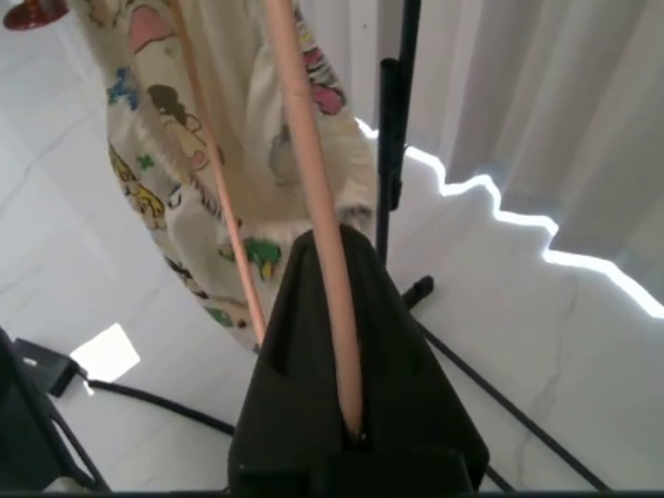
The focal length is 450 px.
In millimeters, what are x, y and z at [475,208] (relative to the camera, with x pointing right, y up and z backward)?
(420, 121, -1362)

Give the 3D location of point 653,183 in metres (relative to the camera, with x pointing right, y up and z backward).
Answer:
(0.657, 0.135, -0.968)

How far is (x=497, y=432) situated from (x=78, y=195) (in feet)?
4.610

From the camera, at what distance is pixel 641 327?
1117 mm

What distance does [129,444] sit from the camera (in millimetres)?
1020

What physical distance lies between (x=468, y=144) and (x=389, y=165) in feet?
2.108

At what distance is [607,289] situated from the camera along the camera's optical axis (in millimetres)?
1174

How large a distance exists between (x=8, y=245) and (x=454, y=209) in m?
1.397

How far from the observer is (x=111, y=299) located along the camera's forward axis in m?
1.213

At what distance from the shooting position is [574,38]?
911mm

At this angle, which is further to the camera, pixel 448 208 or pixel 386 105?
pixel 448 208

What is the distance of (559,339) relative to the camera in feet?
3.709

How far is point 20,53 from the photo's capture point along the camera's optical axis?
190.3 cm

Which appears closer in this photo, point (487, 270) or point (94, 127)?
point (487, 270)

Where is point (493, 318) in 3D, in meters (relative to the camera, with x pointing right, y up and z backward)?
(0.409, -0.178, -1.179)

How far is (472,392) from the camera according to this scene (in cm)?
108.2

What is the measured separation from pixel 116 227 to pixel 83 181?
25.3 centimetres

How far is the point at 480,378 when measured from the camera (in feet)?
3.606

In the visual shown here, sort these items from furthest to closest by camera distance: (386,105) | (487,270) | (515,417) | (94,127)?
(94,127) > (487,270) > (515,417) > (386,105)

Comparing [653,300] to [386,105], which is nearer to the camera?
[386,105]

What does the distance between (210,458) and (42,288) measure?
720 millimetres

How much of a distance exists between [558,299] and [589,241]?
0.162m

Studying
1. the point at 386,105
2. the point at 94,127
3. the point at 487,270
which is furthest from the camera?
the point at 94,127
